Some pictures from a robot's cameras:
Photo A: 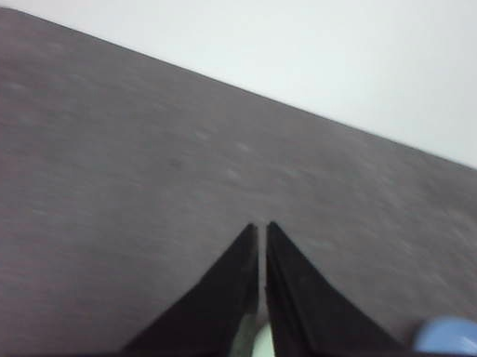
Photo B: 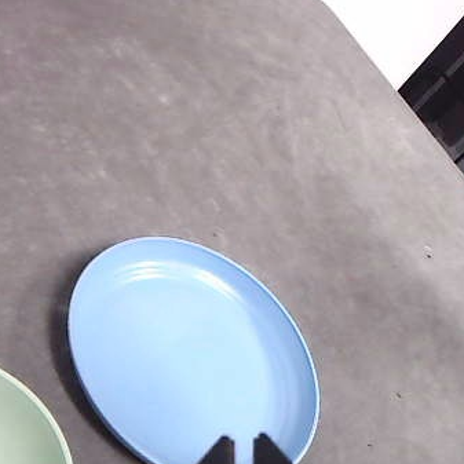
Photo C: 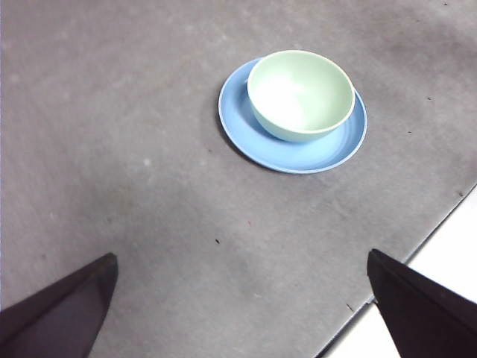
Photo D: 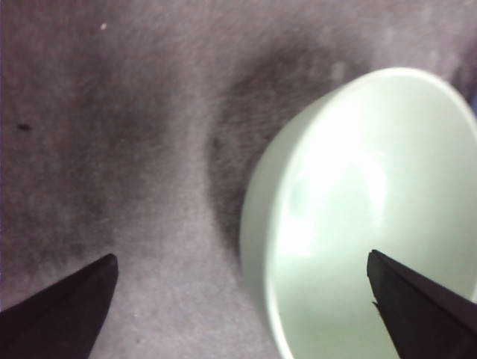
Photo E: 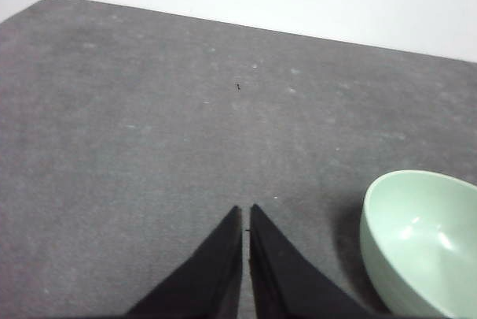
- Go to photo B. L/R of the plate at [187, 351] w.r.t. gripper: left
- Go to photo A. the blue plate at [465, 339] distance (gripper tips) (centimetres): 44.8
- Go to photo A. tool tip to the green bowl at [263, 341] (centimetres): 27.2
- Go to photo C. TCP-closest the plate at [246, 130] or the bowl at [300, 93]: plate
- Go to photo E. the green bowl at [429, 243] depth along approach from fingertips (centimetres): 12.7
